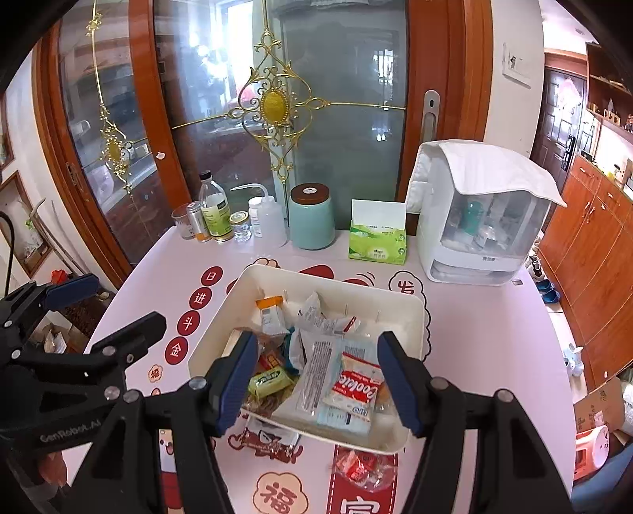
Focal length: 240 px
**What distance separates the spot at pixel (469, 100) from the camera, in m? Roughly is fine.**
0.33

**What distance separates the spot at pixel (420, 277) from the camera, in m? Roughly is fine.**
0.50

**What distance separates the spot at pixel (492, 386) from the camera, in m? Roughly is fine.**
0.31

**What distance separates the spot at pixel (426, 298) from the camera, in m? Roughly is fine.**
0.46

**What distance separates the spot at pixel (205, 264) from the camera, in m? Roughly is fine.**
0.56

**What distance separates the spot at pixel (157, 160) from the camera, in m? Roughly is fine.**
0.53

